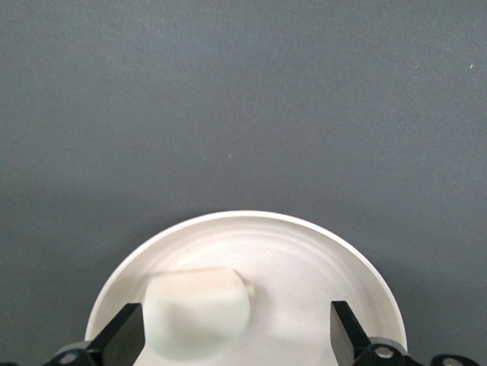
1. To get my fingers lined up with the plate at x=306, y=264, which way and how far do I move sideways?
Right 4.2 cm.
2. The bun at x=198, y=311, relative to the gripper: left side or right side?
Left.
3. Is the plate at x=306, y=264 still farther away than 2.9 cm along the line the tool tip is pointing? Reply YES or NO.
YES.
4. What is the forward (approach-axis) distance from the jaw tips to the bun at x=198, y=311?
Roughly 3.6 cm.
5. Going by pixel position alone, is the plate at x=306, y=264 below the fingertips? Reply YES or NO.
NO.
